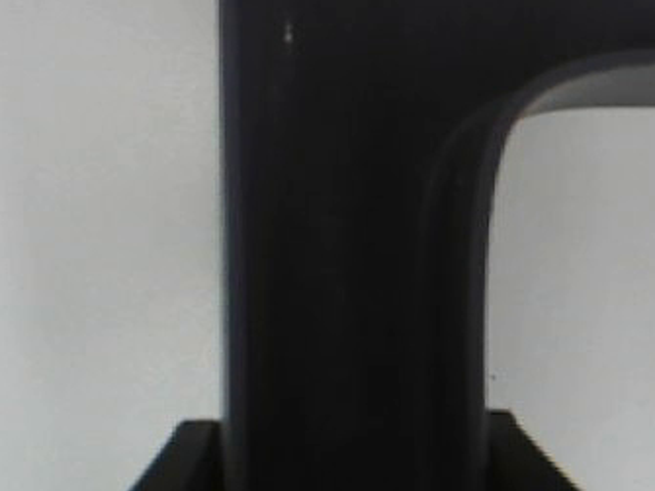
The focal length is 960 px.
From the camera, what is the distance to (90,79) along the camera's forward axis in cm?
21.0

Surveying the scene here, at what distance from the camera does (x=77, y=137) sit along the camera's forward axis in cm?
21.3

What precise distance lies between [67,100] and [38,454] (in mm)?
82

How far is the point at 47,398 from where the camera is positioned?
222 mm

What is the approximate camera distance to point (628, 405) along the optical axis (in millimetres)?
230

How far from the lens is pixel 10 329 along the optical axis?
21.9 centimetres

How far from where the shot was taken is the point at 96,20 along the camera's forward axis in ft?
0.681

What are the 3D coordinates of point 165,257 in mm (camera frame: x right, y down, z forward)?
(-37, 3, 217)

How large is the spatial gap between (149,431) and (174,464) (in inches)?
4.97

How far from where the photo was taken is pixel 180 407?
0.225 metres

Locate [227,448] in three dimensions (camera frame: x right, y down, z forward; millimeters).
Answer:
(-12, 24, 112)

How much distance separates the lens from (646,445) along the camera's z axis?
0.761ft

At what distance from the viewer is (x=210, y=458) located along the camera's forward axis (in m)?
0.107

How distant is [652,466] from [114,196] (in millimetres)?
142

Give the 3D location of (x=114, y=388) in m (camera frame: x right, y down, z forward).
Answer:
(-0.049, 0.033, 0.222)
